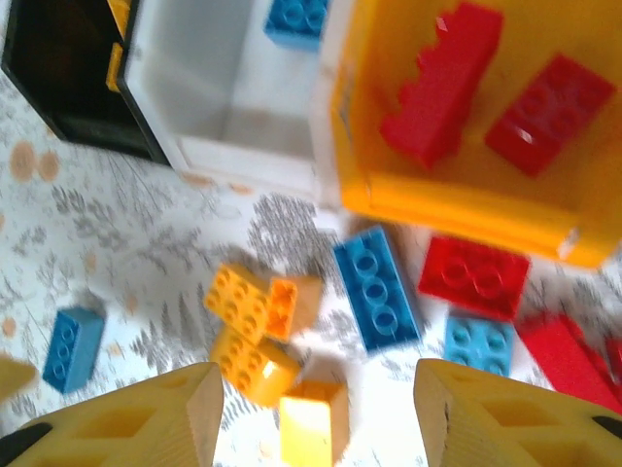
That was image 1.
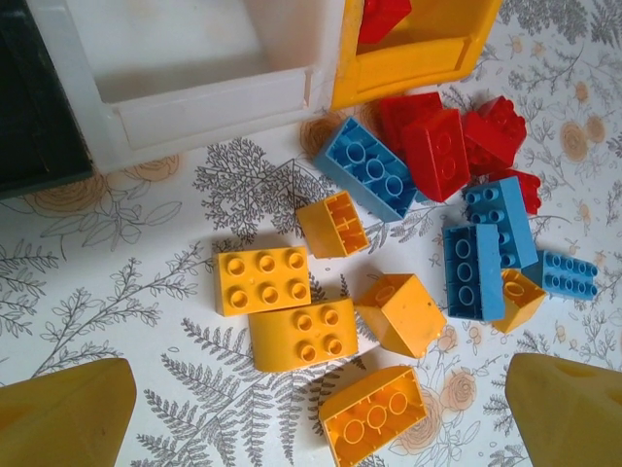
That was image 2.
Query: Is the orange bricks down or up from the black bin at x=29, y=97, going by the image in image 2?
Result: Down.
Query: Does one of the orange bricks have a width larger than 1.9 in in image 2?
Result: Nope.
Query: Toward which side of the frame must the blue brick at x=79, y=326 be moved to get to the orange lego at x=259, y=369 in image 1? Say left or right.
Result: Right.
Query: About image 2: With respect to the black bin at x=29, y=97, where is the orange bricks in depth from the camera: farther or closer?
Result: Farther.
